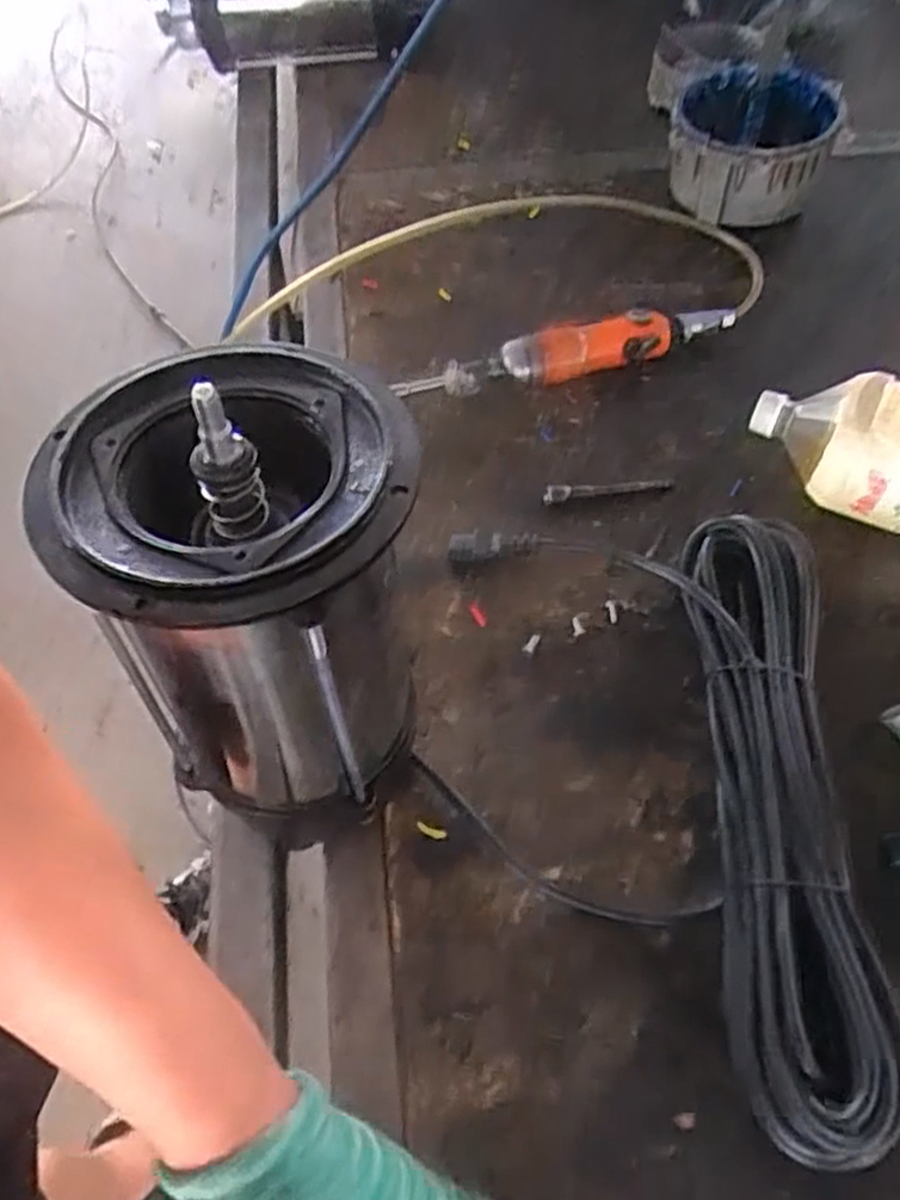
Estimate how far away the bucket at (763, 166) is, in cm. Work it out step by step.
Opposite edges: (670, 120), (844, 120)
Physical span across the line of sight ≈ 16.1 cm
Span in the image = 844 − 670 = 174 px
Focal length ≈ 850 px
Depth = focal length × physical span ÷ span in the image = 850 × 16.1 ÷ 174 = 78.6 cm
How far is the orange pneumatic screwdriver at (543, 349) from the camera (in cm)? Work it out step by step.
Opposite edges: (394, 394), (734, 310)
Physical span across the line of sight ≈ 28.6 cm
Span in the image = √((734 − 394)² + (394 − 310)²) = 350 px
Depth = focal length × physical span ÷ span in the image = 850 × 28.6 ÷ 350 = 69.5 cm
